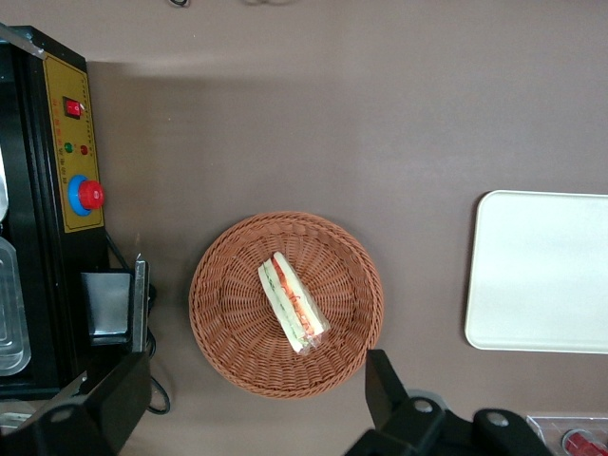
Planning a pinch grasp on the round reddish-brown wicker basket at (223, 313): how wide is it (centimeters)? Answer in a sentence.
The width across the round reddish-brown wicker basket at (223, 313) works out to 29.1 cm.
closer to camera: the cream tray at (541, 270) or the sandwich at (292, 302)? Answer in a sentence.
Out of the cream tray at (541, 270) and the sandwich at (292, 302), closest to the camera is the sandwich.
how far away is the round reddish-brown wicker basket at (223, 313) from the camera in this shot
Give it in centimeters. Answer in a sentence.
From the viewpoint of this photo, the round reddish-brown wicker basket at (223, 313) is 59.7 cm away.
